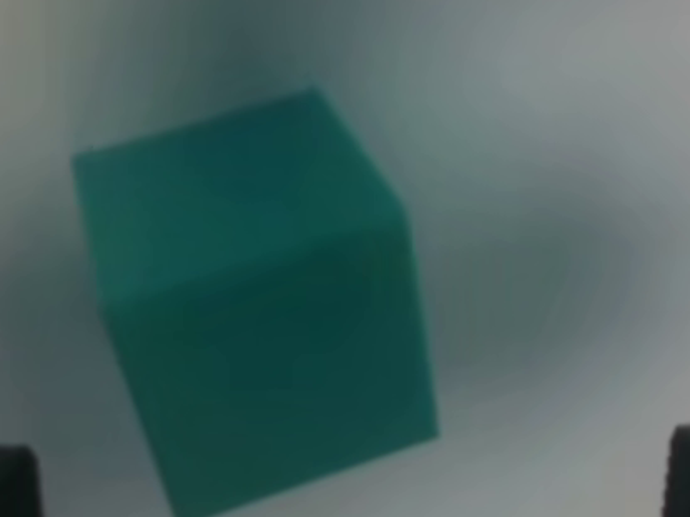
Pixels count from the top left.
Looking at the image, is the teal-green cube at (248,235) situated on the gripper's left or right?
left

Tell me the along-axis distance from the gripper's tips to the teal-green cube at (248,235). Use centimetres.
3.1

